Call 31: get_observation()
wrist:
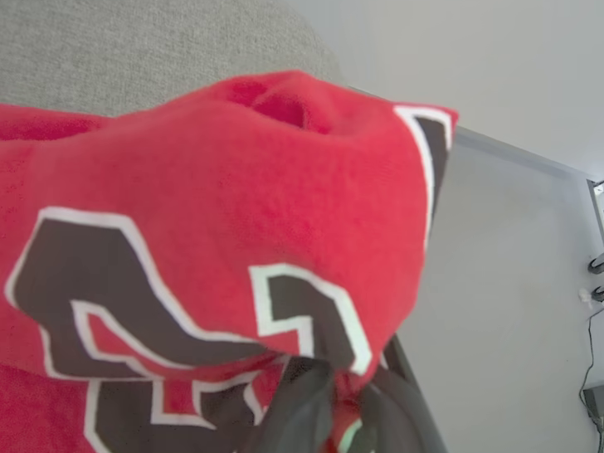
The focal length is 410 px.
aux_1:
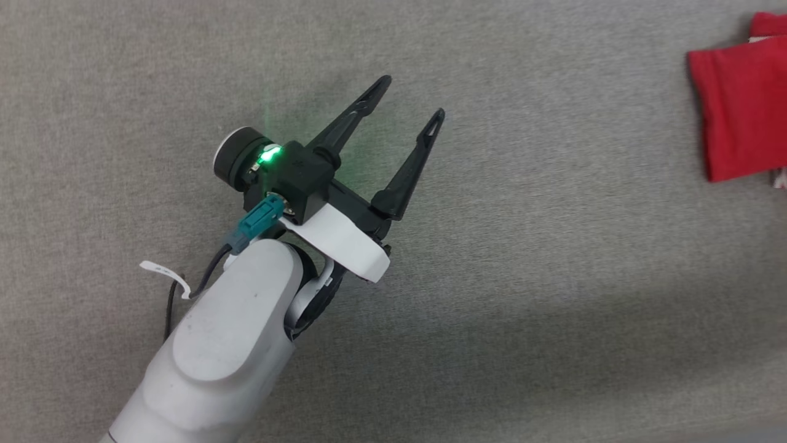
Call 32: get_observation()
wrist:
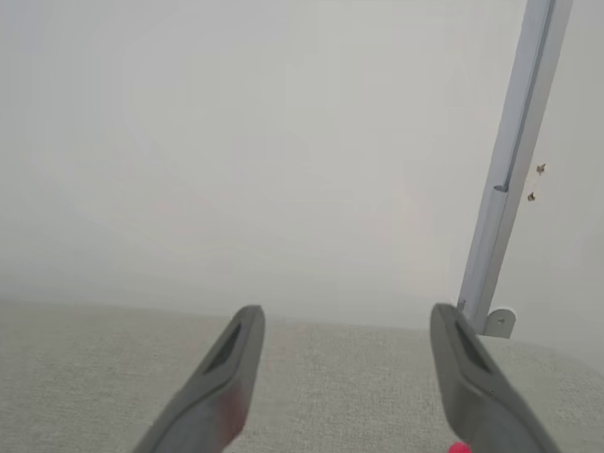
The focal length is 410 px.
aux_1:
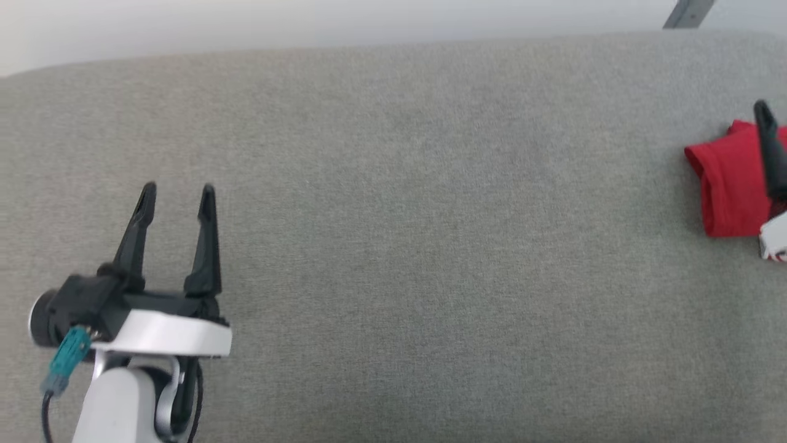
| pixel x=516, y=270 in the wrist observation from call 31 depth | 74.1 centimetres. |
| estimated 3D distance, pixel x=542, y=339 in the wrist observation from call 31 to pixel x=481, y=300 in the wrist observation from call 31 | 13.5 centimetres. |
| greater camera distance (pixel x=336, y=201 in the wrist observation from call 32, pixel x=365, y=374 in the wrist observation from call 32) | Pixel x=336, y=201 in the wrist observation from call 32. |
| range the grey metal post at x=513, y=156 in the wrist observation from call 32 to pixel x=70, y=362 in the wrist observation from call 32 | 52.6 centimetres. |
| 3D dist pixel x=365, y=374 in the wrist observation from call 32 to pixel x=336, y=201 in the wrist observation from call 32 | 22.5 centimetres. |
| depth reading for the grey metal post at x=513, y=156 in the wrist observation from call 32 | 50.0 centimetres. |
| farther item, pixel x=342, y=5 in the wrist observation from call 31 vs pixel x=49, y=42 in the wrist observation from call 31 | Pixel x=342, y=5 in the wrist observation from call 31. |
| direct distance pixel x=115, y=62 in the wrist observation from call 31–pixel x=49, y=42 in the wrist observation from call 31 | 3.5 centimetres. |
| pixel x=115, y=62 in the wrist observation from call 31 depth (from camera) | 26.7 centimetres. |
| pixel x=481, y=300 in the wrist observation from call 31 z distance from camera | 70.0 centimetres. |
